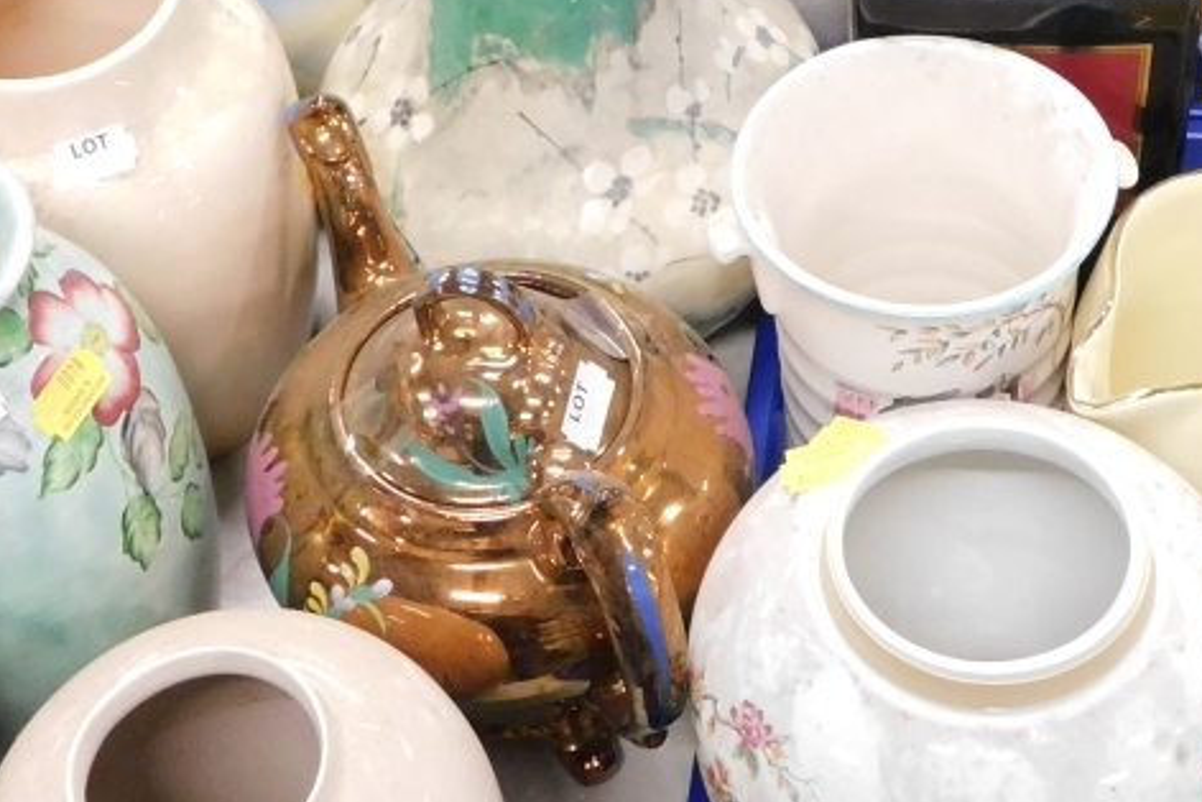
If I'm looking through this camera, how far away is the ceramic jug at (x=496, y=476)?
87.2 cm
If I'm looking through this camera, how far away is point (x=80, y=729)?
79.9 cm
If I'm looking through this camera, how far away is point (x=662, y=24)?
98.2 cm
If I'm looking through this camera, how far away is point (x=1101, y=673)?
77.3 cm
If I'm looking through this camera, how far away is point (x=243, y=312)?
96.8 cm
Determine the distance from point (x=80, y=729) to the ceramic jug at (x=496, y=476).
14.6 cm
